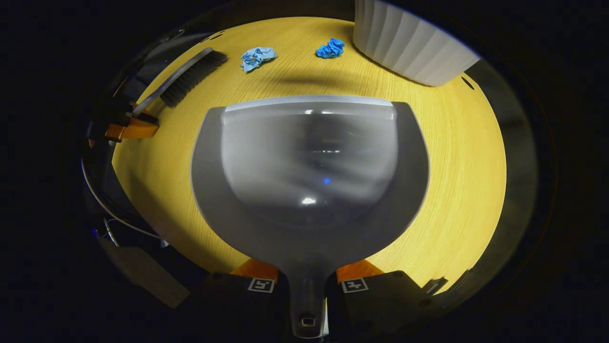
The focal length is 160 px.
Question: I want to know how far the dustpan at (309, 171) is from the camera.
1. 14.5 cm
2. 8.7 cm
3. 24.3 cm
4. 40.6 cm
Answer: 1. 14.5 cm

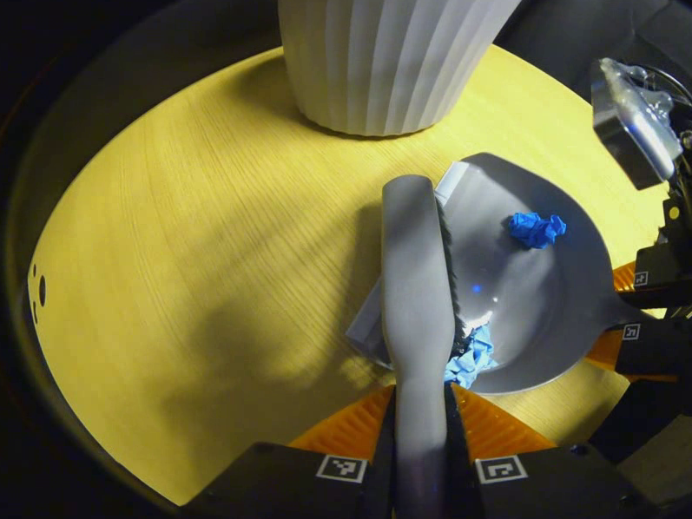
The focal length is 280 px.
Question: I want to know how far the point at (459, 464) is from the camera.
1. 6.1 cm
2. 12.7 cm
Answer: 1. 6.1 cm

